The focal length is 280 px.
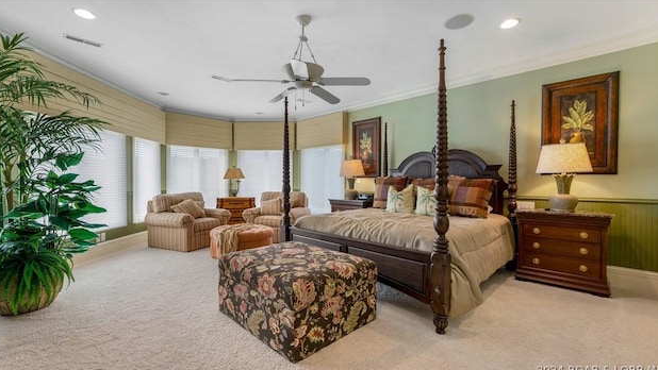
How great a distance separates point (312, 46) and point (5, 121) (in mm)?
2820

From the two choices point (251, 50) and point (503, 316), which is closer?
point (503, 316)

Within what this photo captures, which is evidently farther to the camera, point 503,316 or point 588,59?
point 588,59

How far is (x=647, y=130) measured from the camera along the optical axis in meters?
2.98

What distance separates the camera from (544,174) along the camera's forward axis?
11.6ft

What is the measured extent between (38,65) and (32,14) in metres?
0.54

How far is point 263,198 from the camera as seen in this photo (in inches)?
243

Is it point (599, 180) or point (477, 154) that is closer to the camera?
point (599, 180)

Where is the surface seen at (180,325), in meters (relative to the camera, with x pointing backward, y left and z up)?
(-2.30, 1.20, -1.14)

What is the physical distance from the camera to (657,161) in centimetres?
294

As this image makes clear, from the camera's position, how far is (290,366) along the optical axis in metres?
1.80

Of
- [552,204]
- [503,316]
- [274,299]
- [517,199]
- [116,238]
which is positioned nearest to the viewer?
[274,299]

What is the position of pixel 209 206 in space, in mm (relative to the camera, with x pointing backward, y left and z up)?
(-6771, 2847, -520)

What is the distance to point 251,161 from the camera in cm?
709

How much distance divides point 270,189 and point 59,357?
5361mm

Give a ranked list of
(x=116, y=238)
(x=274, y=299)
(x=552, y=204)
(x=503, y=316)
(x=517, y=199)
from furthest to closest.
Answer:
(x=116, y=238)
(x=517, y=199)
(x=552, y=204)
(x=503, y=316)
(x=274, y=299)

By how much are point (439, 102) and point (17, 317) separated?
3.96 metres

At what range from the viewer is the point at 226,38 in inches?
120

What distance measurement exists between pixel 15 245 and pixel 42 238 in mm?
160

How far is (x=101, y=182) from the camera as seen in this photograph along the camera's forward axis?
4.48 m

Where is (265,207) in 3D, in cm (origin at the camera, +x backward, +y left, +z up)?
(-568, 127, -46)

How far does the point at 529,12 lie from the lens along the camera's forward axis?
8.49 feet

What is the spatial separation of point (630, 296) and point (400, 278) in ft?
8.03
